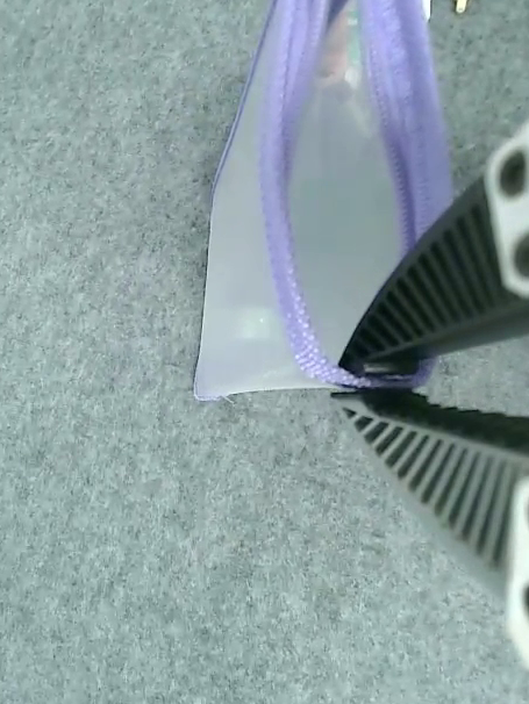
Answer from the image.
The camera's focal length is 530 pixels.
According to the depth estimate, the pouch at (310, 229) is twenty-seven centimetres from the camera.
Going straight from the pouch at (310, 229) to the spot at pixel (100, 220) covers thirteen centimetres.
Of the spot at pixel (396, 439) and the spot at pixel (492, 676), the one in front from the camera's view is the spot at pixel (396, 439).
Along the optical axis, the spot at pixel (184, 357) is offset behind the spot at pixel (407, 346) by nineteen centimetres.
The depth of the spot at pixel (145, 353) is thirty centimetres.
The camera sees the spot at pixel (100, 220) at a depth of thirty-one centimetres.
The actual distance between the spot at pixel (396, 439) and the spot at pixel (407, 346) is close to two centimetres.
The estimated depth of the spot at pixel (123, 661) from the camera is twenty-seven centimetres.
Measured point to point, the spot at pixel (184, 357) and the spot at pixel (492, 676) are twenty-three centimetres apart.
